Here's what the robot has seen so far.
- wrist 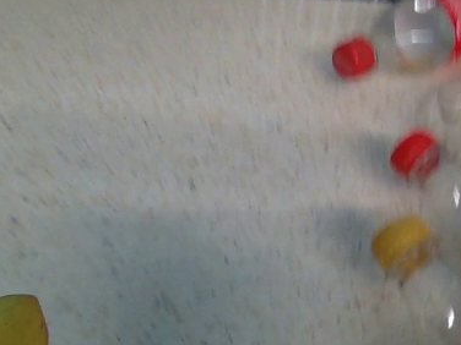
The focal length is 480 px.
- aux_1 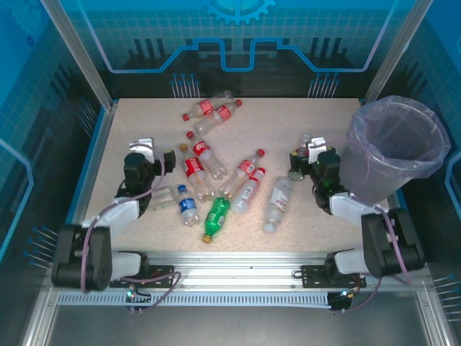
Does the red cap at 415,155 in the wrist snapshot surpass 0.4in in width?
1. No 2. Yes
2
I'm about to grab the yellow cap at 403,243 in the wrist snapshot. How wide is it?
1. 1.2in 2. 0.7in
1
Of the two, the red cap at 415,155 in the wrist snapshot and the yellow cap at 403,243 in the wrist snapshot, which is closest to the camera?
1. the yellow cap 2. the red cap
1
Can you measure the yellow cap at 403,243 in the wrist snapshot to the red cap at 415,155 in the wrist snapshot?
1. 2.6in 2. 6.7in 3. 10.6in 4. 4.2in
1
